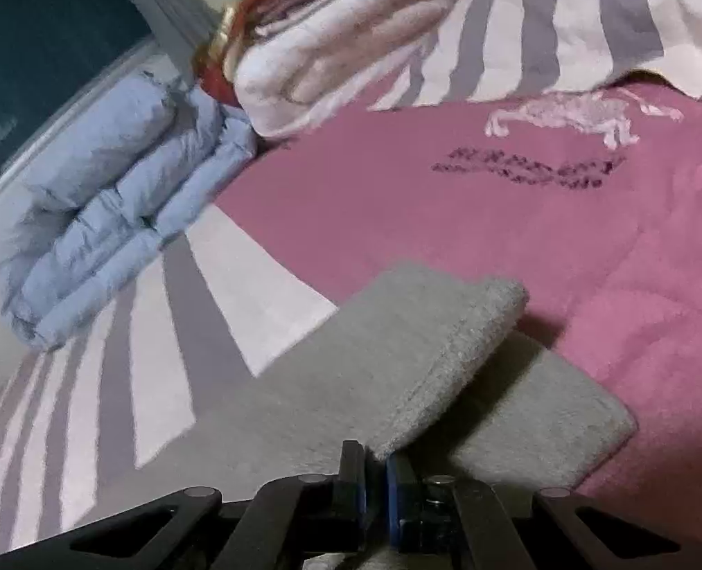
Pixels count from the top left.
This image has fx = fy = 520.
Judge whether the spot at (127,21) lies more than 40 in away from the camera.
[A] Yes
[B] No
[A] Yes

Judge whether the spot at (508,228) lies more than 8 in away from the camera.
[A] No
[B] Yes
[B] Yes

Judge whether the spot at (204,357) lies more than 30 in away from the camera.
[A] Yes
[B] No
[B] No

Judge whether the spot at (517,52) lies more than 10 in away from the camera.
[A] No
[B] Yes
[B] Yes

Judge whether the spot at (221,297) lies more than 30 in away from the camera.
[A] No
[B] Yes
[A] No

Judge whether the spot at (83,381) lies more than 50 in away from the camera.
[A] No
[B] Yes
[A] No

